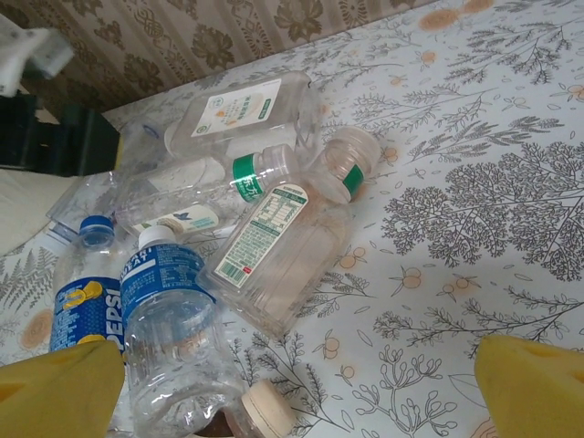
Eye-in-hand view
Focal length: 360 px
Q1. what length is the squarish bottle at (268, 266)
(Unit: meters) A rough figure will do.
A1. I'd guess 0.16 meters.

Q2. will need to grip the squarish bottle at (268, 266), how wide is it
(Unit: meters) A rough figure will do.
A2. 0.07 meters wide.

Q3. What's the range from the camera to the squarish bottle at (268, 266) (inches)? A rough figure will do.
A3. About 9 inches from the camera.

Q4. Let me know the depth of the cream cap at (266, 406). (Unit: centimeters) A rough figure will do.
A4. Roughly 19 centimeters.

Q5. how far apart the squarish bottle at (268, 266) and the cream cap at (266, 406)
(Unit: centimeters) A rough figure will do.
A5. They're about 8 centimeters apart.

